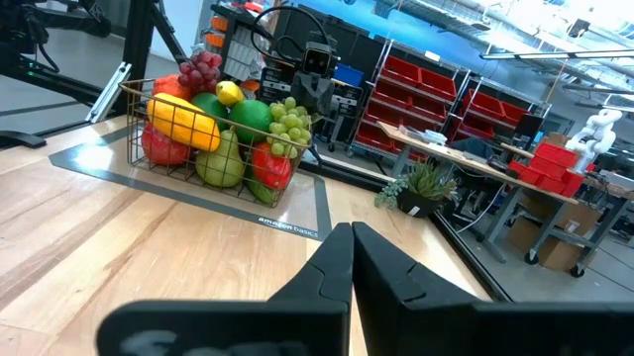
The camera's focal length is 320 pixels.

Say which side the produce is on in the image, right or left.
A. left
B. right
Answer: A
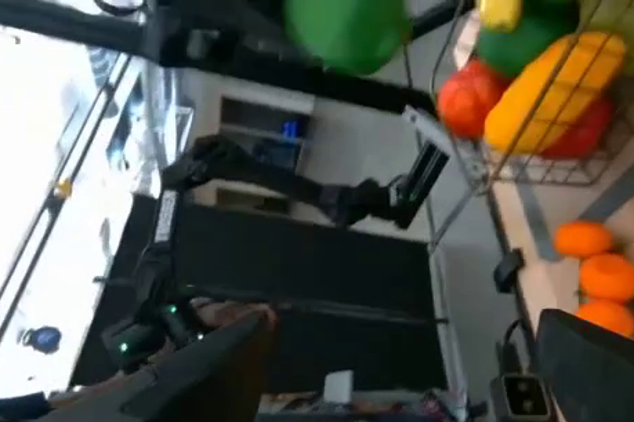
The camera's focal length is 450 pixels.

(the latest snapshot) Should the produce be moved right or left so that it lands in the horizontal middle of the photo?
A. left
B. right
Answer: A
